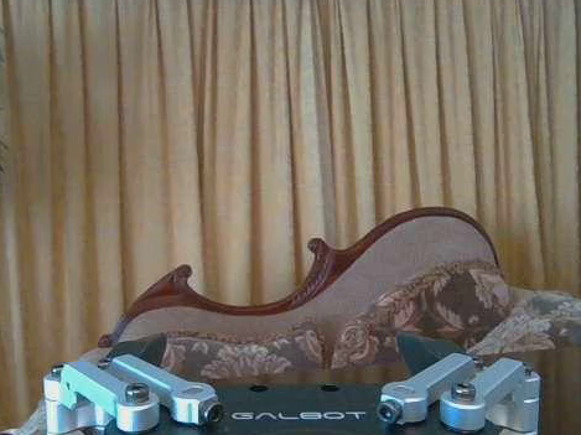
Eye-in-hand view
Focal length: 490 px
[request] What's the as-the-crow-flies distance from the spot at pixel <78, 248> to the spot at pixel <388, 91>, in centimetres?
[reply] ~183.5 cm.
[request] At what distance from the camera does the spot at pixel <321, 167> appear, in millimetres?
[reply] ~2579 mm.
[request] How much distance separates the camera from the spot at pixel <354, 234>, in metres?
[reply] ~2.640 m.
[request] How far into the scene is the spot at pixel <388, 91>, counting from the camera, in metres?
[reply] ~2.727 m.
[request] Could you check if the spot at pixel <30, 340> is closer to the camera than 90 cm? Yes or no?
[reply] No.
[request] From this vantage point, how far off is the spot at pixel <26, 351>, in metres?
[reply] ~2.274 m.
